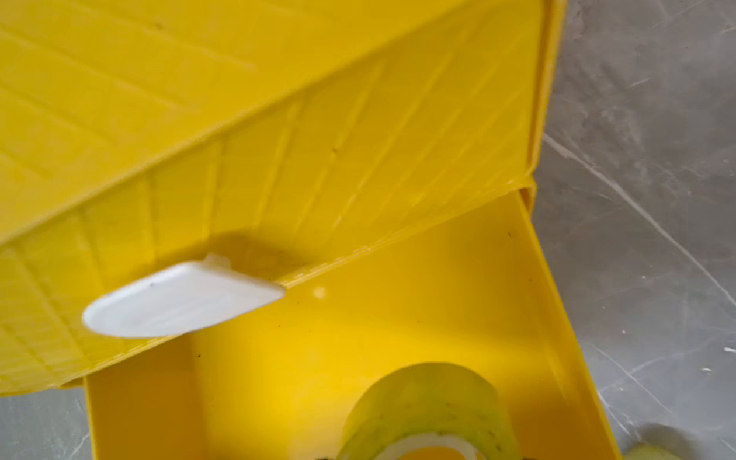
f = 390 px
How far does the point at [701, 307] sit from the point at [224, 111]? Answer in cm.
27.2 cm.
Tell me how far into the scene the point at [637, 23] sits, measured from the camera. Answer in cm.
26.2 cm.
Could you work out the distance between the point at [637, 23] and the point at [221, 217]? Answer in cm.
31.5 cm.
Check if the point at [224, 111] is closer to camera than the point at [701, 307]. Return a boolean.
True
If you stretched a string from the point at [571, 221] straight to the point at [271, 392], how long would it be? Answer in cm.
20.5 cm.
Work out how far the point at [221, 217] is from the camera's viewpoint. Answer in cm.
7.3 cm.
